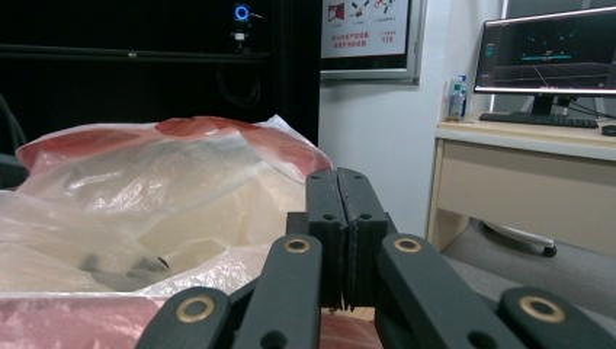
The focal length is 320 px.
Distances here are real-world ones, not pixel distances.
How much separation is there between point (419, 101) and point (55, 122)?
1.459 metres

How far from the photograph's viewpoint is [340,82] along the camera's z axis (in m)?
1.731

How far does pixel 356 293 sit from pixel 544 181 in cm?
143.8

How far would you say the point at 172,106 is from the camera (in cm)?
138.8

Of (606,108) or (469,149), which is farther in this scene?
(606,108)

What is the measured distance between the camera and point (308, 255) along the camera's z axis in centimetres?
6.8

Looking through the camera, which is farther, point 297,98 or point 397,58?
point 297,98

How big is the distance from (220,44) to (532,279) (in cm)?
184.6

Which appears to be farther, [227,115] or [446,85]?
[227,115]

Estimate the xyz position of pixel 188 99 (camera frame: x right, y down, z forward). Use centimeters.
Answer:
(-54.1, -34.0, 143.4)

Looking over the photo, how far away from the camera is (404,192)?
5.332 ft

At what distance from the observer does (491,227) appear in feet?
6.042

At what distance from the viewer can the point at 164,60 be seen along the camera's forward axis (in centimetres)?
126.1

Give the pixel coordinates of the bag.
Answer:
(180, 175)

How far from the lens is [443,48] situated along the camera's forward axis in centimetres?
133.2

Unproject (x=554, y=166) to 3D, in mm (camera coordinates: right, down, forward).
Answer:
(926, -29, 1172)

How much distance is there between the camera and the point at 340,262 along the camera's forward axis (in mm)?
84

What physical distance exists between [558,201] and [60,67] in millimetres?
1863
